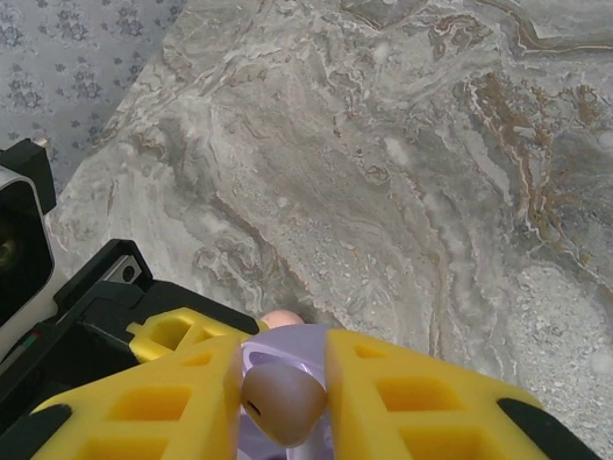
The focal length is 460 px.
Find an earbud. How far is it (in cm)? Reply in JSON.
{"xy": [284, 398], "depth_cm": 9.2}
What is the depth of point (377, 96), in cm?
41.8
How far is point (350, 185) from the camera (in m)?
0.394
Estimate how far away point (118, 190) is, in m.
0.579
